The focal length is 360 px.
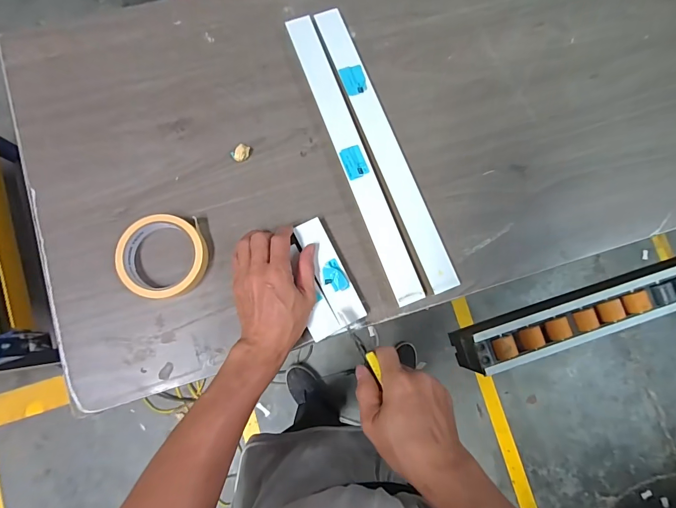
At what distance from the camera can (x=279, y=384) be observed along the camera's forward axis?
1.259 metres

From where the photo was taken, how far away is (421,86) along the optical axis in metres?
0.492

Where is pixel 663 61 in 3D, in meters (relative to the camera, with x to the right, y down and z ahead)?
(0.451, -0.265, 0.493)

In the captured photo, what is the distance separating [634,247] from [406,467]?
5.084ft

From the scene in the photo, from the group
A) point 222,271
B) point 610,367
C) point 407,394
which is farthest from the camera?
point 610,367

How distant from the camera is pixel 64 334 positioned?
1.413 feet

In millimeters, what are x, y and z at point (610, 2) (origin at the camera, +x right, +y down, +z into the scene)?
(386, -354, 510)

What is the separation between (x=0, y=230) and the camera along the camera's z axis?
77.8 cm

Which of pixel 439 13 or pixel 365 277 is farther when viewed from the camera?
pixel 439 13

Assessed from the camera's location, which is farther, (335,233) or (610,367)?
(610,367)

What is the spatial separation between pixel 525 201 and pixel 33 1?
2131 millimetres

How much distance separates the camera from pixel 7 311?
2.391 ft

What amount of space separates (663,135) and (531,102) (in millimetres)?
183

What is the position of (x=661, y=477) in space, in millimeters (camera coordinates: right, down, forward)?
(1181, 817, 1234)

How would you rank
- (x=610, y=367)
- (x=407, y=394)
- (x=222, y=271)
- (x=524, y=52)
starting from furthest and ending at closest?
(x=610, y=367) > (x=524, y=52) > (x=222, y=271) > (x=407, y=394)

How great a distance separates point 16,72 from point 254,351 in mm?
483

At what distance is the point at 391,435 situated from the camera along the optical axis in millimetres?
310

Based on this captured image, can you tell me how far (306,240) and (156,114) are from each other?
25.9 centimetres

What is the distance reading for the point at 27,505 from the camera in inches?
48.13

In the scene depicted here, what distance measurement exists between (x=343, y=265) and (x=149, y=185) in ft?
0.865

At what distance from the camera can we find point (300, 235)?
0.438 meters

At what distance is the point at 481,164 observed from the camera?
471mm
